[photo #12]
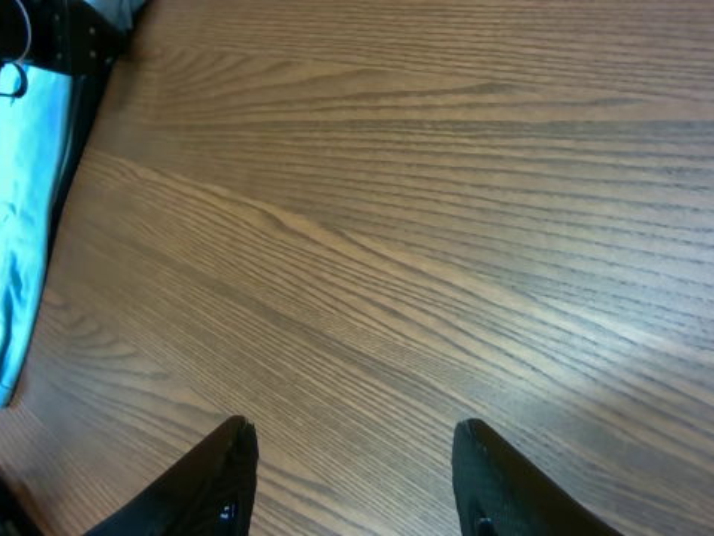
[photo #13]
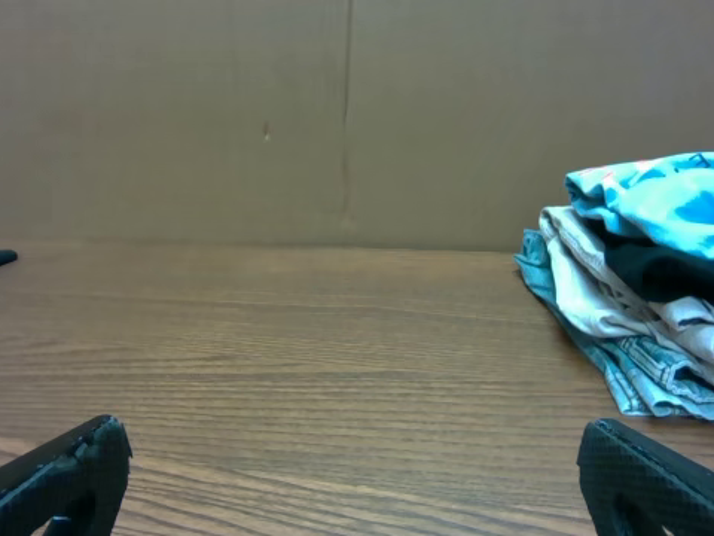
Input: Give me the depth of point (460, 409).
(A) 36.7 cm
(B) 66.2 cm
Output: (A) 36.7 cm
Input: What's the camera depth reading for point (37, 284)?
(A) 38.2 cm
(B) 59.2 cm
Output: (B) 59.2 cm
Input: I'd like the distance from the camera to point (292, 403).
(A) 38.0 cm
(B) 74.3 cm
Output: (A) 38.0 cm
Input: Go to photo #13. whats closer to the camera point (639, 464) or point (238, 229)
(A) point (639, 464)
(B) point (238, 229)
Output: (A) point (639, 464)
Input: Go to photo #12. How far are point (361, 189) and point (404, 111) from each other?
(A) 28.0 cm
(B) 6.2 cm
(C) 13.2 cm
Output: (B) 6.2 cm
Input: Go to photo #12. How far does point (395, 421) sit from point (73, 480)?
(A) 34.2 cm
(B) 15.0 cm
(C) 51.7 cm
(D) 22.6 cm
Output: (A) 34.2 cm
